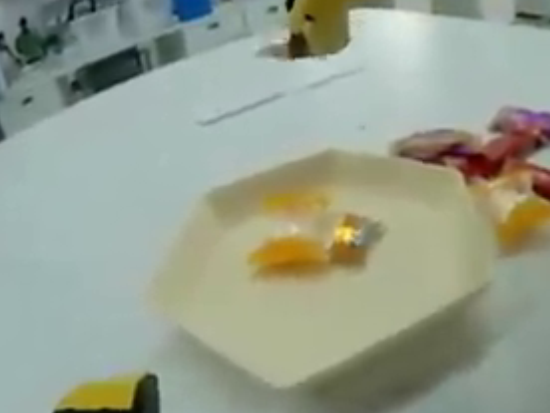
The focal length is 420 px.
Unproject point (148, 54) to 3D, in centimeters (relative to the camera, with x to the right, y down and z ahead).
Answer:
(-105.8, -114.1, 307.7)

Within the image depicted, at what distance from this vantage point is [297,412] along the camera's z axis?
195mm

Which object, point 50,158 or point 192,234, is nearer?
point 192,234

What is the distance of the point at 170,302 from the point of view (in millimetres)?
258

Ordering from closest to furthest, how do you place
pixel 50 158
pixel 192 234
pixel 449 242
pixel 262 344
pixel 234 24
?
pixel 262 344 < pixel 449 242 < pixel 192 234 < pixel 50 158 < pixel 234 24

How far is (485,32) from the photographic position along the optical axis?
2.519 ft

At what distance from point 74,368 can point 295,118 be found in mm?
391

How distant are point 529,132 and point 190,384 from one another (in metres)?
0.356

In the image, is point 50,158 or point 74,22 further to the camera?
point 74,22

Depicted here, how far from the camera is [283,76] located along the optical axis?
2.353 feet

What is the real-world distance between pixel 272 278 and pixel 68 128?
28.96 inches

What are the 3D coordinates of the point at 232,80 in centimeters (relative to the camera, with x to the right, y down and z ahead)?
(-8.9, -23.0, 76.9)

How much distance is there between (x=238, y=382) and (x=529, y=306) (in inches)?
6.72

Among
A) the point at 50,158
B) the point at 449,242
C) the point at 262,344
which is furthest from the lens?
the point at 50,158

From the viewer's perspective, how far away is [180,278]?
0.904ft

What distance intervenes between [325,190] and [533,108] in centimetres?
28.0

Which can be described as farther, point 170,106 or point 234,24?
point 234,24

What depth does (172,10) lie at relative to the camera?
2.367m

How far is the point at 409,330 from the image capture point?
0.188 m

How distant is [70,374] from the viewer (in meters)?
0.252

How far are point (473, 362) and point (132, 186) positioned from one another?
0.406 metres

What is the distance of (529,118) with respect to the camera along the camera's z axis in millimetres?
361

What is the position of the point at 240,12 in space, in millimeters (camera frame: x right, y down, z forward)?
(-276, -1167, 2416)
